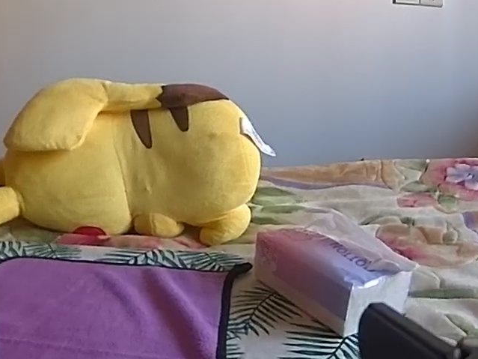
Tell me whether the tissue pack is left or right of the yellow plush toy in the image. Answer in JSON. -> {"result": "right"}
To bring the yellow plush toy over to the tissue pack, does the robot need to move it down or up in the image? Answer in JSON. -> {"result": "down"}
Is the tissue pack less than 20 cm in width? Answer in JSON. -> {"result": true}
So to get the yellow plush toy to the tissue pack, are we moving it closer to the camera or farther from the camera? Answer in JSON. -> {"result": "closer"}
